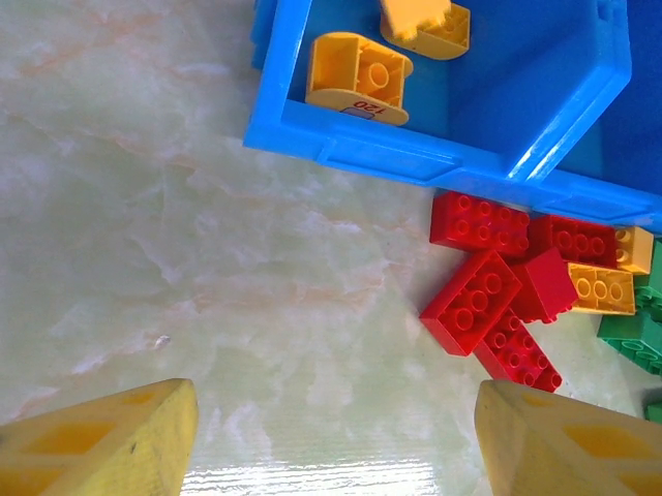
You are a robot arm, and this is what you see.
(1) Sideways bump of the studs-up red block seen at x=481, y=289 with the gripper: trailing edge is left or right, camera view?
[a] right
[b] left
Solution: [b]
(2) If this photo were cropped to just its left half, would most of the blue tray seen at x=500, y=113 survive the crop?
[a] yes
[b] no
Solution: [b]
